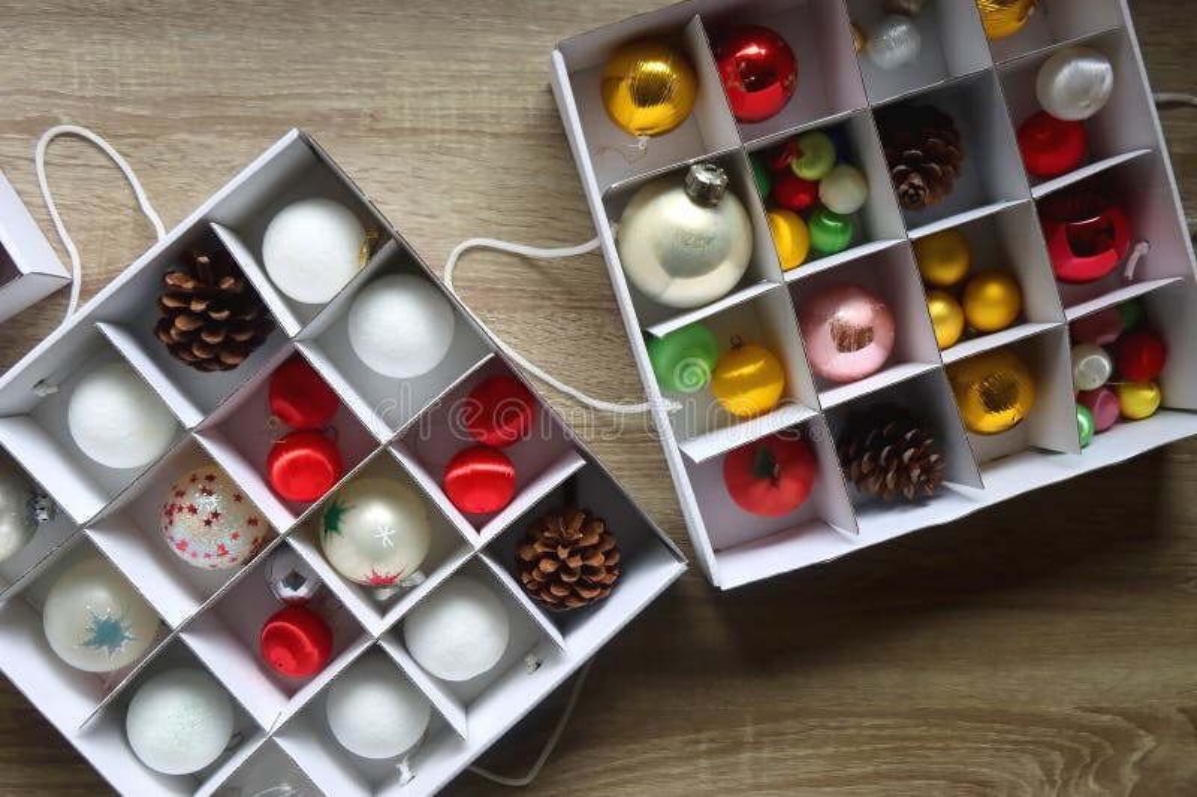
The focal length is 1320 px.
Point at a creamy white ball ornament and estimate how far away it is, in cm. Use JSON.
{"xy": [118, 417], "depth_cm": 68.8}
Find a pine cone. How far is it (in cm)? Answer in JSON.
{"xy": [211, 313], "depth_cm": 67.9}
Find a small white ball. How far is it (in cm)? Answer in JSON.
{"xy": [376, 709], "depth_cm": 71.8}
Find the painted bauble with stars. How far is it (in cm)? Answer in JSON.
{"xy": [376, 531], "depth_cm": 69.8}
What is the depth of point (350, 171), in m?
0.736
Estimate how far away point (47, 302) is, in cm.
73.4
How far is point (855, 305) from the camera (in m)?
0.721
